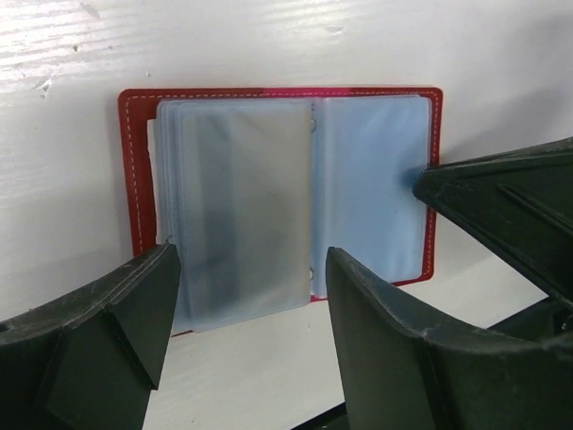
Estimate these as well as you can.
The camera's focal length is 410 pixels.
- I'm wondering whether the card holder near x=286, y=172 is less wide than 17 cm. True or false?
= True
- Depth to the card holder near x=286, y=172, please. (Unit: centimeters) No need to be exact.
= 17
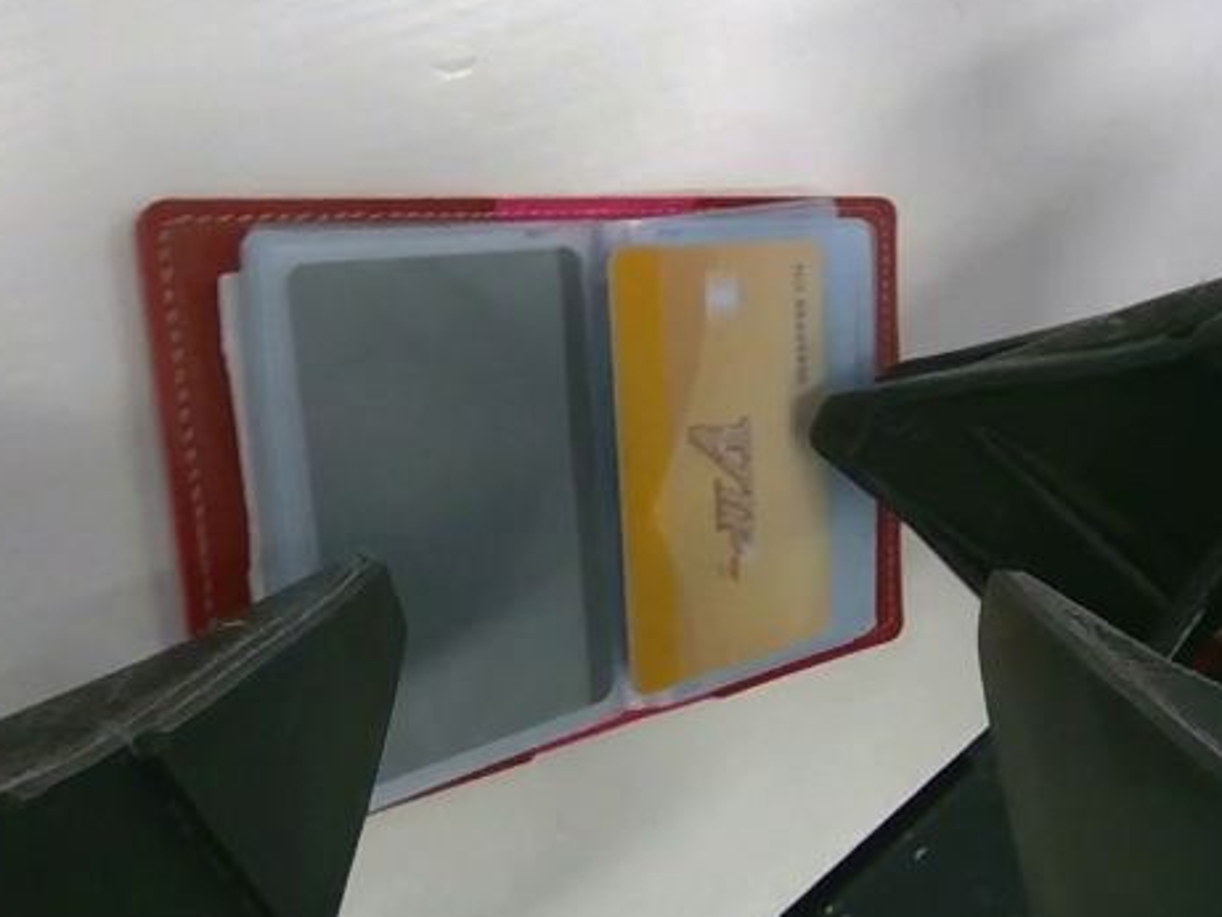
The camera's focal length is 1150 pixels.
- Depth to the gold credit card, please. (Unit: centimeters) No need to be exact.
= 22
